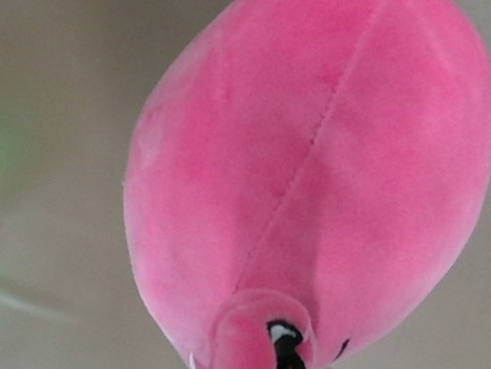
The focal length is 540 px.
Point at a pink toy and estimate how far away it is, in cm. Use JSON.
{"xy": [310, 164], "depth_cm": 16.8}
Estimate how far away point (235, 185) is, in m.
0.169
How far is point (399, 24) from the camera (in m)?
0.179
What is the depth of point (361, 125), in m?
0.172
